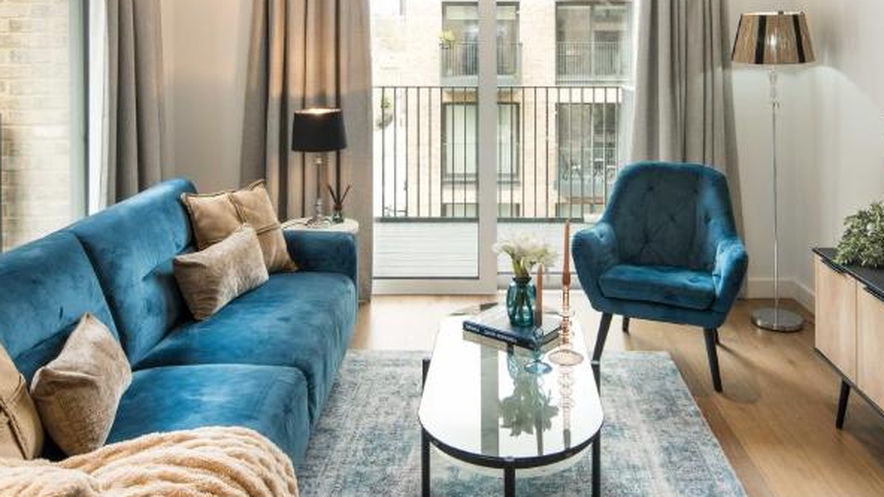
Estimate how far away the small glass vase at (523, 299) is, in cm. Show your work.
Edge pixels: (520, 276), (522, 328)
True size ≈ 18.5 cm
Size in the image = √((522 - 520)² + (328 - 276)²) = 52 px
Focal length ≈ 880 px
Depth = focal length × true size / size in the image = 880 × 18.5 / 52 = 313.1 cm
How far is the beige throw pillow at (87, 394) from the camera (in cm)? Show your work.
Edge pixels: (121, 345), (46, 435)
True size ≈ 28.3 cm
Size in the image = √((121 - 46)² + (435 - 345)²) = 117 px
Depth = focal length × true size / size in the image = 880 × 28.3 / 117 = 212.9 cm
